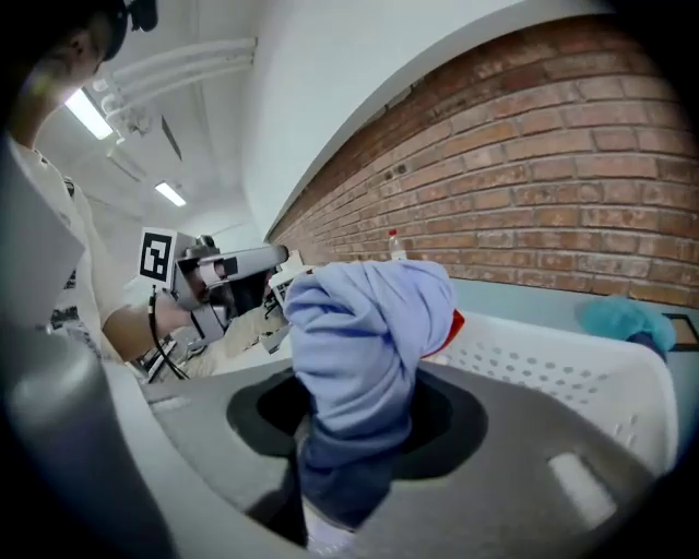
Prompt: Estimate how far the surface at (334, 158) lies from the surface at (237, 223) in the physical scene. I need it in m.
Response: around 4.000 m

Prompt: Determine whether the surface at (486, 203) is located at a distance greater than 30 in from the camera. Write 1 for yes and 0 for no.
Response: 0

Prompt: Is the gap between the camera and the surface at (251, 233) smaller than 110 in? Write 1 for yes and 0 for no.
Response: 0

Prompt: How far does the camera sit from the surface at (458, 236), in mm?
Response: around 503 mm

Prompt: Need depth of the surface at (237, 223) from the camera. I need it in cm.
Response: around 358.5 cm

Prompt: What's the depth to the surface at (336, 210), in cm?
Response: around 101.5 cm

